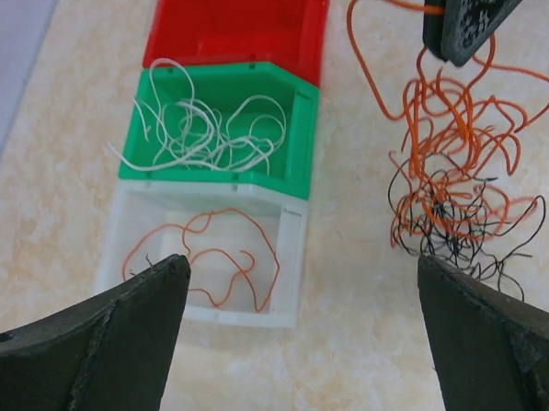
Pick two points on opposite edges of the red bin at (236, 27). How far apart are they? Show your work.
True span ≈ 18.1 cm
Edges: (153, 22), (322, 40)
Apparent span = √((322 − 153)² + (40 − 22)²) = 170 px
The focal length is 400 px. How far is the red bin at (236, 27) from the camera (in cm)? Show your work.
Depth = focal length × true span / apparent span = 400 × 18.1 / 170 = 42.6 cm
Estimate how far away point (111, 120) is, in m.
0.504
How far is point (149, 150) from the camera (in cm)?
40.5
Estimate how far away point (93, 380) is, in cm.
8.2
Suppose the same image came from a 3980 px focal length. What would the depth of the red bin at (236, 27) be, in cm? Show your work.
Depth = focal length × true span / apparent span = 3980 × 18.1 / 170 = 423.8 cm
